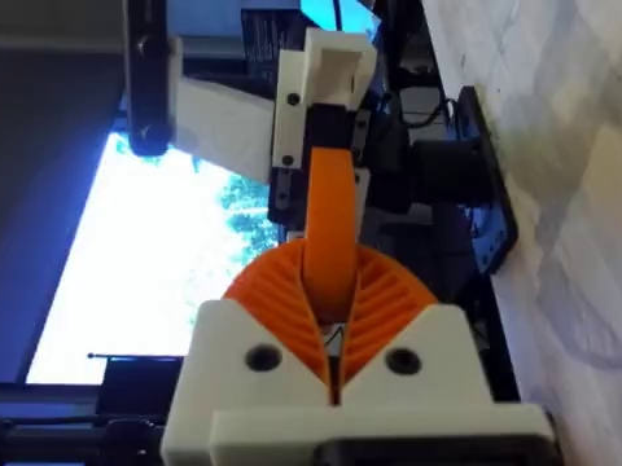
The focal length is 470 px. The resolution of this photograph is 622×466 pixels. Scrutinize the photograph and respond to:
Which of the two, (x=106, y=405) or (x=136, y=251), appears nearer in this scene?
(x=106, y=405)

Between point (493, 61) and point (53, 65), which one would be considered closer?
point (493, 61)

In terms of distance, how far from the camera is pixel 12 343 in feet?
8.25

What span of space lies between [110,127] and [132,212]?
741 millimetres

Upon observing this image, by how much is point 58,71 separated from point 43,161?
0.85m

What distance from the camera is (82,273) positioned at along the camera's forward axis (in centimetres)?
278.8

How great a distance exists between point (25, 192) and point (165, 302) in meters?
1.19

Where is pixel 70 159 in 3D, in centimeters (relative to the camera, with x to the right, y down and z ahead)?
(-159.2, -48.6, 316.0)

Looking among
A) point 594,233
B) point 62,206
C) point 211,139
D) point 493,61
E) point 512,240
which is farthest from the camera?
point 62,206

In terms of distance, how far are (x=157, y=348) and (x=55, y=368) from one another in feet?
1.70

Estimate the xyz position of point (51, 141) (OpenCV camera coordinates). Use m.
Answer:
(-1.754, -0.618, 3.221)

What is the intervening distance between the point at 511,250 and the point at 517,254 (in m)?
0.01

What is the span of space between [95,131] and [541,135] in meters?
3.44

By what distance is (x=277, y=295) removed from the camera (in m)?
0.14

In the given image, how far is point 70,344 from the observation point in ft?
8.46

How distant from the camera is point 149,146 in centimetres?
37.2

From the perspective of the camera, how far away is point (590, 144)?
297mm

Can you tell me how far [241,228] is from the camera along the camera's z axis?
3.04 m

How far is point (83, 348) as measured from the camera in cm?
257.7

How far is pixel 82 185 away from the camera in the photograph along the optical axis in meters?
3.06

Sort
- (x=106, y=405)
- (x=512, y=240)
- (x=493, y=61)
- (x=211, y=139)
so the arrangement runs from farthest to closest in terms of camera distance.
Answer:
(x=106, y=405)
(x=493, y=61)
(x=512, y=240)
(x=211, y=139)

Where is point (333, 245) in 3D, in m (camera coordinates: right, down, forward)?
(0.007, 0.004, 0.151)

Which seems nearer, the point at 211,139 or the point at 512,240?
the point at 211,139
